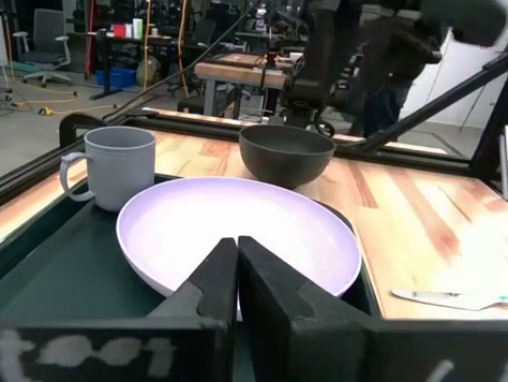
How far is the dark green tray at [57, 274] from the fingertips, broken down into sideways, up-down and forward-back, in cm?
=> 15.8 cm left, 13.4 cm down and 19.2 cm forward, relative to the hand.
Is the separation between the plate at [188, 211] and the tool tip below 16 cm? True or false?
=> False.
my fingertips and the bowl at [293, 162]: how far apart, in cm?
=> About 39.7 cm from the bowl at [293, 162].
